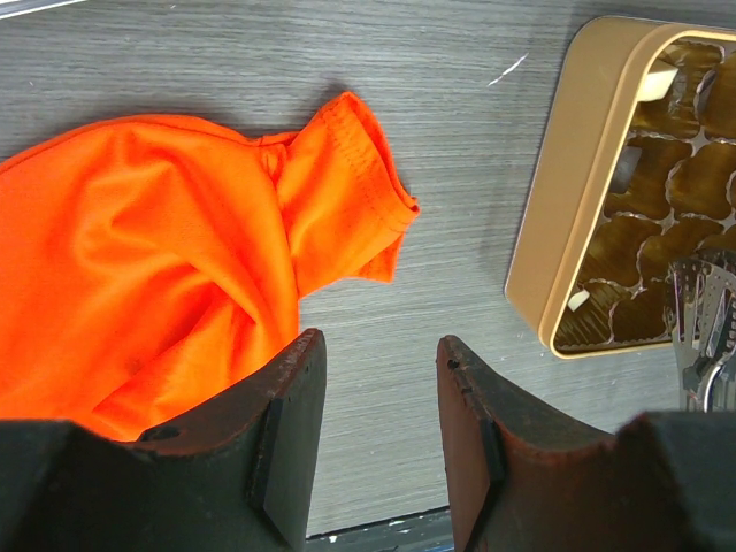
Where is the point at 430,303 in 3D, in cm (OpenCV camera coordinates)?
(4.1, 1.7, 31.9)

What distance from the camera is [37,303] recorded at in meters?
0.24

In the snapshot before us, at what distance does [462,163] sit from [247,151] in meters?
0.12

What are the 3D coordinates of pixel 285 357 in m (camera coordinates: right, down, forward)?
(-0.019, 0.019, 0.118)

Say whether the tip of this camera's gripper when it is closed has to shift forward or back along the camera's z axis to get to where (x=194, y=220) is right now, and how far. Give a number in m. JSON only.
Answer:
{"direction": "forward", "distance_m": 0.073}

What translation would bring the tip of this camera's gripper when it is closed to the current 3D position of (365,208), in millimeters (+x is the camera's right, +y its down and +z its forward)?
(-5, -51, 89)

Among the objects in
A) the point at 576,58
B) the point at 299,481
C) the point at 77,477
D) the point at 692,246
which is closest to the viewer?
the point at 77,477

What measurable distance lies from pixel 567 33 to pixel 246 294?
0.676 ft

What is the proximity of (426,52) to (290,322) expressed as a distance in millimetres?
152

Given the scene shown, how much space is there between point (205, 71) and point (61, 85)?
57mm

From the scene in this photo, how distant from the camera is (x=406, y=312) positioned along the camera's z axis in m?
0.32

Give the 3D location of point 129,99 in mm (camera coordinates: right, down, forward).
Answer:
(-102, -75, 215)

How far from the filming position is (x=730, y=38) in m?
0.20

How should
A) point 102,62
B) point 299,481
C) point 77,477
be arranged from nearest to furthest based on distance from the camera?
1. point 77,477
2. point 299,481
3. point 102,62

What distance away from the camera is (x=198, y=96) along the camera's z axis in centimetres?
22.2

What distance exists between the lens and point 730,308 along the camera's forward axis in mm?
246

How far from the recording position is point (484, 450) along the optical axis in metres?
0.07

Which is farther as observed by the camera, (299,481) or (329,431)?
(329,431)

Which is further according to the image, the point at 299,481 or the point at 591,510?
the point at 299,481

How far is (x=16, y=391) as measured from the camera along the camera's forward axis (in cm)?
26.5

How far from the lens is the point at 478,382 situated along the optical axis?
98mm

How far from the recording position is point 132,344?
25.3cm

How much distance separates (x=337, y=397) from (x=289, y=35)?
0.23 metres

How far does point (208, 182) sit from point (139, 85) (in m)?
0.05

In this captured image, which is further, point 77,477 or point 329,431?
point 329,431

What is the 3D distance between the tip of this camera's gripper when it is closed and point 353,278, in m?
0.15

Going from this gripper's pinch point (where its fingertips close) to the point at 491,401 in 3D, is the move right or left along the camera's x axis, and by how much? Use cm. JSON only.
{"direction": "right", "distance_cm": 1.9}
